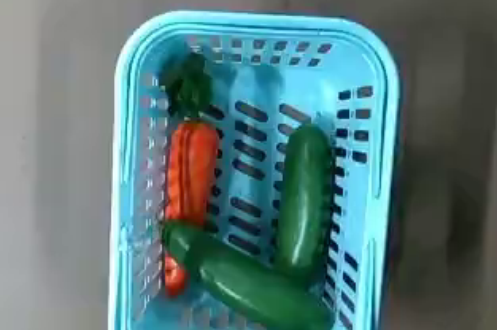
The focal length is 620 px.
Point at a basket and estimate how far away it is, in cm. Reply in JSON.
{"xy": [283, 70], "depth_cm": 56.8}
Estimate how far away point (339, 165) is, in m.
0.545
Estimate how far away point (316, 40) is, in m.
0.443
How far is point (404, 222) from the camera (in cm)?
59.5
